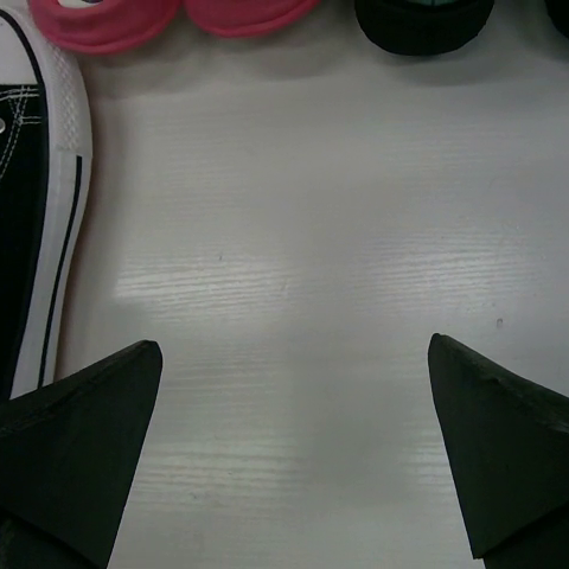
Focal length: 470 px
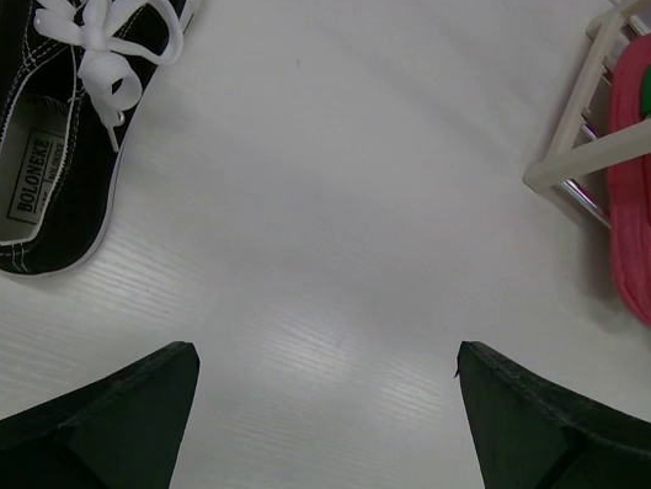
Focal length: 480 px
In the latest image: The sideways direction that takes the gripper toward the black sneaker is left.
